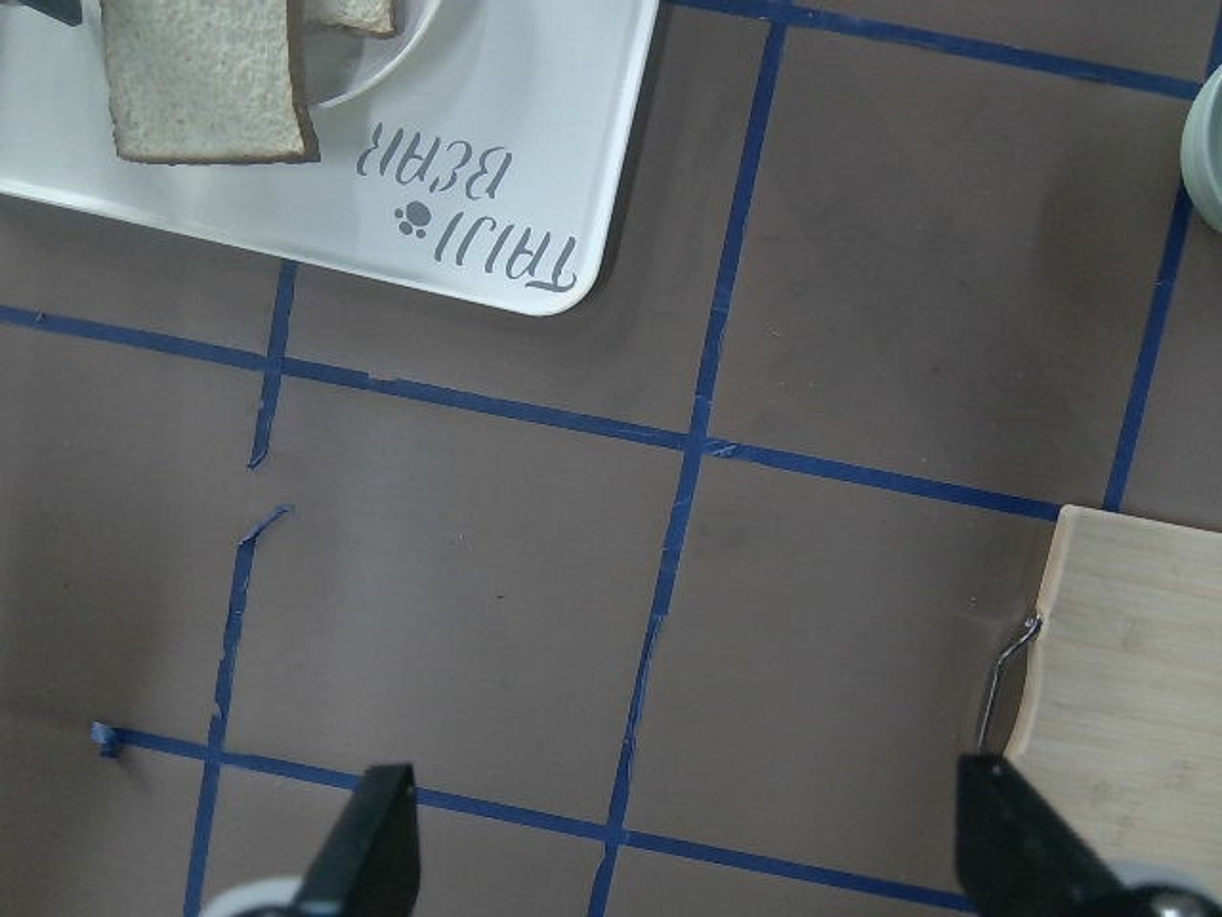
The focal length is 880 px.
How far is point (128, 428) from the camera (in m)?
0.511
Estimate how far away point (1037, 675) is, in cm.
49.7
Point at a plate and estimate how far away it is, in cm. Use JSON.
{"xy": [350, 62], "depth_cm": 48.7}
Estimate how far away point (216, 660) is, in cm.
52.4
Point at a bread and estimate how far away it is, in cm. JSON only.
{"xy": [201, 71], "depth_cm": 45.0}
